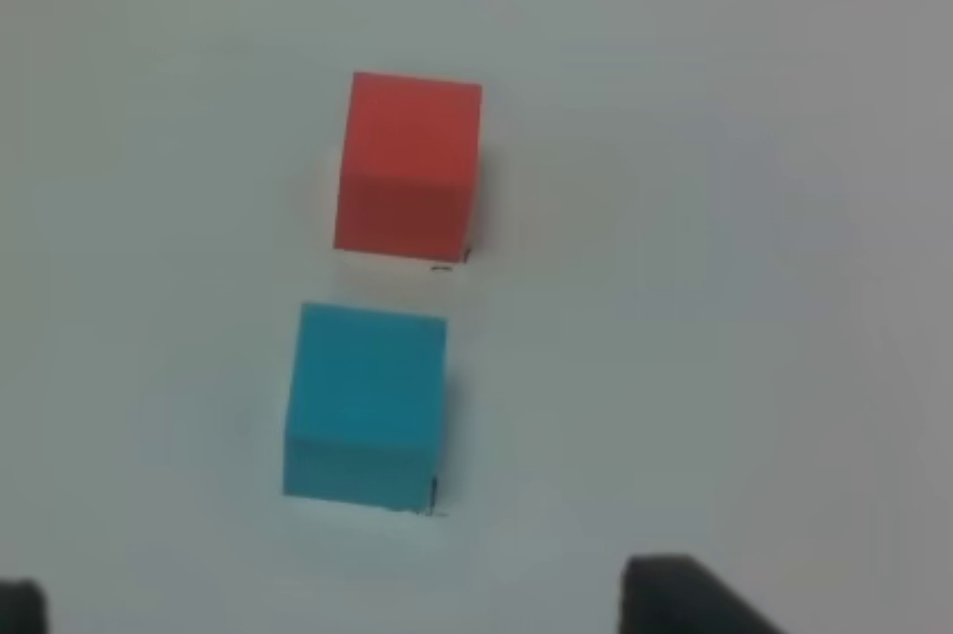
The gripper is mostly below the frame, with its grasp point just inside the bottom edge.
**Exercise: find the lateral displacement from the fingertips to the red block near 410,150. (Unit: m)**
Estimate: 0.047 meters to the right.

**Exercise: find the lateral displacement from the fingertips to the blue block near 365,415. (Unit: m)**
Estimate: 0.028 meters to the right.

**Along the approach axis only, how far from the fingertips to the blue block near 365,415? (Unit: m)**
Around 0.225 meters forward.

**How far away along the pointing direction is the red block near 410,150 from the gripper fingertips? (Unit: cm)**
Still 29.6 centimeters.

